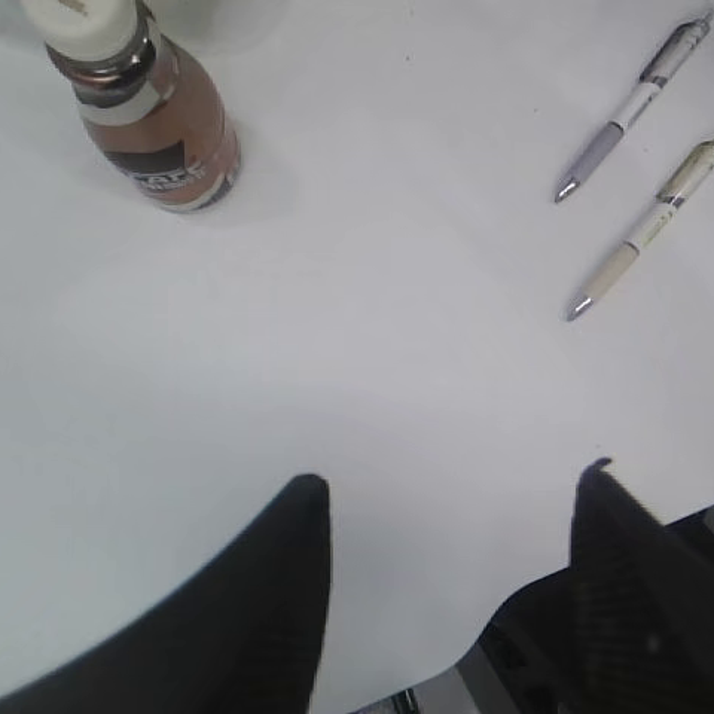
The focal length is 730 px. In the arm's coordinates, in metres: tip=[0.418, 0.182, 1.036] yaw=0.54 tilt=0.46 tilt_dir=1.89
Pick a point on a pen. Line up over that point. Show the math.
Pen: at (708, 155)
Spot straight below the gripper: (388, 433)
Error right in the picture ~ 0.179 m
Error up in the picture ~ 0.159 m
Picture right, in the arm's axes = (cos(yaw), sin(yaw)) = (cos(0.54), sin(0.54)) = (0.858, 0.514)
Picture up, in the arm's axes = (-sin(yaw), cos(yaw)) = (-0.514, 0.858)
Move = error right * picture right + error up * picture up = 0.179 * (0.858, 0.514) + 0.159 * (-0.514, 0.858) = (0.072, 0.228) m
Goal = tip + move = (0.418, 0.182) + (0.072, 0.228) = (0.490, 0.410) m
Length of the move = sqrt(0.072**2 + 0.228**2) = 0.239 m
Already lined up (within 0.02 m)? 0.239 >= 0.02, so no
